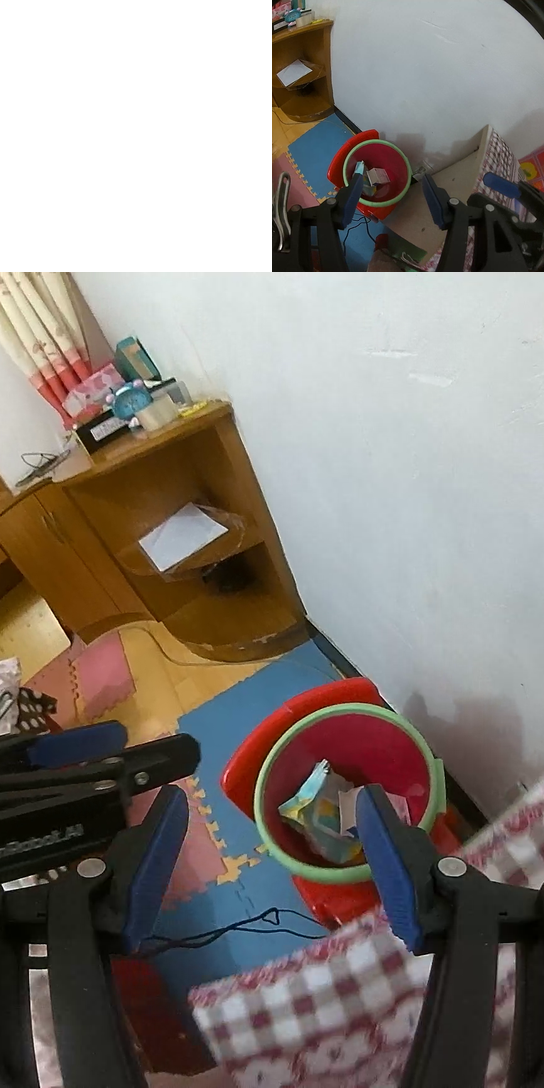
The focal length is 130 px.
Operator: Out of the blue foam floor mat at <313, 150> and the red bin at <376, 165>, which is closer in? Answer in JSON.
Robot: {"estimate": "red bin"}
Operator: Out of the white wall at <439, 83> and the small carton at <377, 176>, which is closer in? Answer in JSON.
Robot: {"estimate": "white wall"}
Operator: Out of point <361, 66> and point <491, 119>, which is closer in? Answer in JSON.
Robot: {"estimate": "point <491, 119>"}
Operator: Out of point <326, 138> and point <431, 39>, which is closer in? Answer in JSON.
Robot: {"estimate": "point <431, 39>"}
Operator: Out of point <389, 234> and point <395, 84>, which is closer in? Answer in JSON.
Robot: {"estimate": "point <395, 84>"}
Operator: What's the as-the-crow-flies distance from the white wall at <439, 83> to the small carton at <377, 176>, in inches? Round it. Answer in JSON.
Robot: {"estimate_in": 18}
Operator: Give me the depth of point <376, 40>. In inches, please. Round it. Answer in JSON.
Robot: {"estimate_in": 14}
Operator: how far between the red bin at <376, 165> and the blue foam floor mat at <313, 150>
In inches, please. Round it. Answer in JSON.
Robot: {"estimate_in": 23}
